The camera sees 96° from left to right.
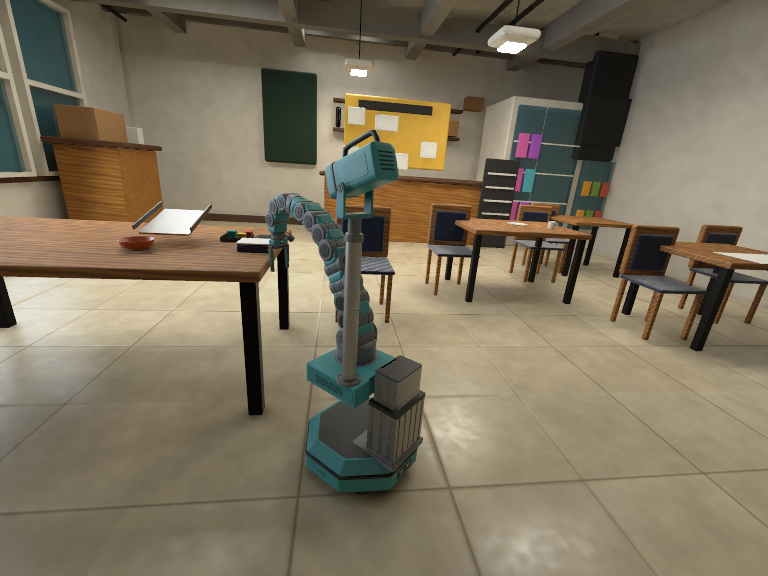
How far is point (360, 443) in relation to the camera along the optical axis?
1.40m

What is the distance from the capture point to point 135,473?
1.39 meters

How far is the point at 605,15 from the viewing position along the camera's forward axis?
4.29 meters

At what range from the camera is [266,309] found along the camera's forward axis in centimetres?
301.4

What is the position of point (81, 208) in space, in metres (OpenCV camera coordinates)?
(-3.981, -1.046, 4.591)

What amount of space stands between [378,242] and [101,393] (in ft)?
7.02

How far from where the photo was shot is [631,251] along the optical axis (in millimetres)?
3078

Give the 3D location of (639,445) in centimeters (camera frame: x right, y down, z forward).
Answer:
(126.7, 78.1, 173.1)

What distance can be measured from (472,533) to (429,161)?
5321 mm

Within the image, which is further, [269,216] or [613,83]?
[613,83]

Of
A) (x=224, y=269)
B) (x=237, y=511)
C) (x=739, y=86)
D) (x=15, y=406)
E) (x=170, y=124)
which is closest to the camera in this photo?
(x=237, y=511)

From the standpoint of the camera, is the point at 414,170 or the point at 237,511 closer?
the point at 237,511

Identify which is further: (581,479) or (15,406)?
(15,406)

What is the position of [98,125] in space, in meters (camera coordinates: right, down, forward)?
(-3.619, -2.060, 4.422)

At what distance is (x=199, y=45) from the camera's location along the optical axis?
612.8 centimetres

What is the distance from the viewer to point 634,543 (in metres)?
1.25

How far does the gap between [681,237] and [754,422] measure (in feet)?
13.02

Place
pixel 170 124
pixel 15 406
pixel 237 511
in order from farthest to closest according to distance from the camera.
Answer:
pixel 170 124
pixel 15 406
pixel 237 511

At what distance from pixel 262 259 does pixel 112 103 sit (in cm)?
646.2

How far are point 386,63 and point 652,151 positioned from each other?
4.78m

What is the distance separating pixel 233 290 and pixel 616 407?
3.20m

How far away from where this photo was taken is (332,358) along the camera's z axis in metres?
1.40

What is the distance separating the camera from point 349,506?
4.318ft
